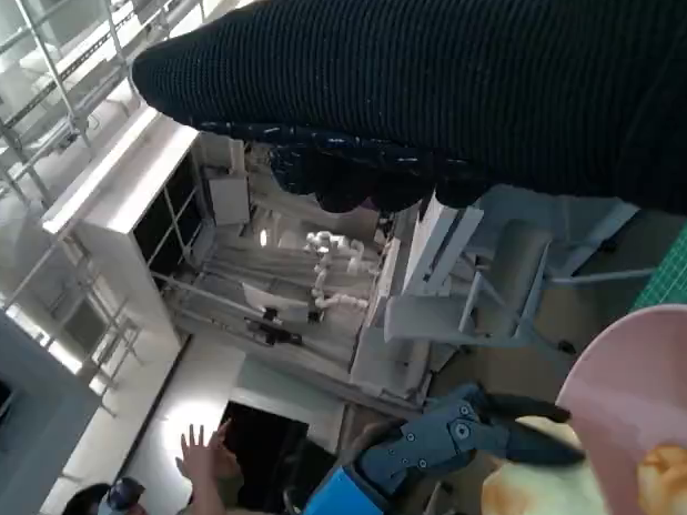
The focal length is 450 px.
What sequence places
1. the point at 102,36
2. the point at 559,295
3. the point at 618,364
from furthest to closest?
the point at 102,36 > the point at 559,295 > the point at 618,364

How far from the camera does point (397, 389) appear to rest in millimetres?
3217

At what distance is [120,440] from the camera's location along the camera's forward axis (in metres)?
4.123

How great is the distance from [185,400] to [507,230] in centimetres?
382.6

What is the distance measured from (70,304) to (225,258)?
1889mm

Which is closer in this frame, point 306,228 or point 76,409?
point 76,409

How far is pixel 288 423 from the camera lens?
14.090 ft

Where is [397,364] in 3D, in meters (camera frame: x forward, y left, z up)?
(3.298, -0.400, -0.788)

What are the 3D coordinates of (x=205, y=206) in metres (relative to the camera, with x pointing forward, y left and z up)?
(5.170, 1.600, 0.588)

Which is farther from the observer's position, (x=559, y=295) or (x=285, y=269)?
(x=285, y=269)

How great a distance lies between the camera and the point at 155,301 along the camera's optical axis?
13.012 ft

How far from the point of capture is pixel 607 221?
1791 millimetres

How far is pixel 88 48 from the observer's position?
9.991 feet

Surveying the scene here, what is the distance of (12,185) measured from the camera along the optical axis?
2.530m

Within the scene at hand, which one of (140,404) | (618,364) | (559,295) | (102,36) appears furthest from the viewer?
(140,404)

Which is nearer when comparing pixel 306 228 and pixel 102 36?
pixel 102 36

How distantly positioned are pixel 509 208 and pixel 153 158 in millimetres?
2811

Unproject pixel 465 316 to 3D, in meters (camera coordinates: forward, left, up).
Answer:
(1.451, -0.395, -0.192)

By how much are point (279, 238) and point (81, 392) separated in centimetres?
255.9

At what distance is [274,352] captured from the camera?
450.8 cm

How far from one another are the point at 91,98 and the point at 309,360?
9.617ft

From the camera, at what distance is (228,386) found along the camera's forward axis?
15.070 ft

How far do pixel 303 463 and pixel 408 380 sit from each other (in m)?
0.889
